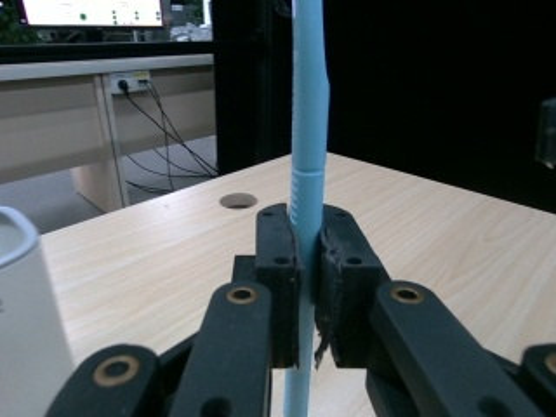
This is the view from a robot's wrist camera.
camera-to-toothbrush distance (m): 0.07
